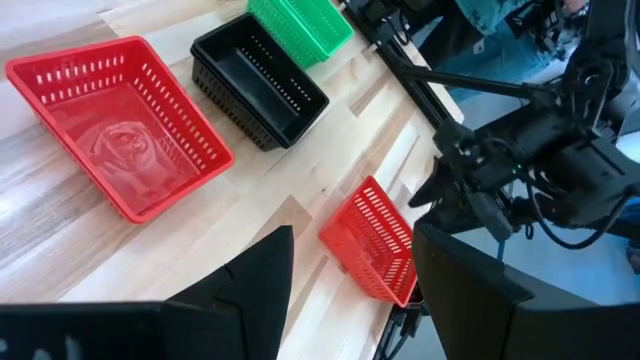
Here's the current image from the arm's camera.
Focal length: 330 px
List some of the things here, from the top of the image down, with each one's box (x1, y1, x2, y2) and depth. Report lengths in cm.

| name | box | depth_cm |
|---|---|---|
| green plastic basket | [249, 0, 354, 69] | 47.8 |
| black plastic basket | [191, 14, 329, 151] | 45.1 |

